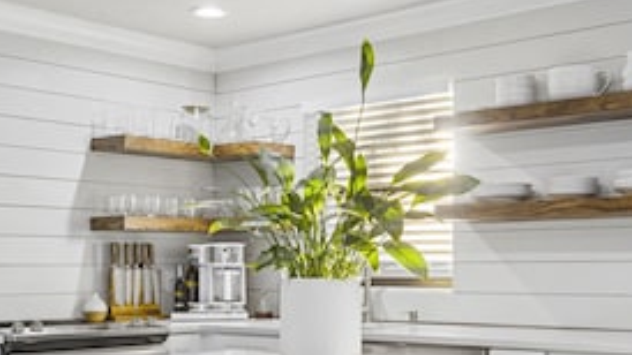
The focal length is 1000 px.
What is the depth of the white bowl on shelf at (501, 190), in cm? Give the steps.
Opposite edges: (472, 191), (533, 191)
Physical size ~ 26.0 cm
Size in pixels = 533 - 472 = 61 px
Distance = focal length * physical size / size in pixels = 1000 * 26.0 / 61 = 426.2 cm
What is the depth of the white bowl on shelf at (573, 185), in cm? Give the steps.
Opposite edges: (546, 185), (600, 185)
Physical size ~ 21.8 cm
Size in pixels = 600 - 546 = 54 px
Distance = focal length * physical size / size in pixels = 1000 * 21.8 / 54 = 403.7 cm
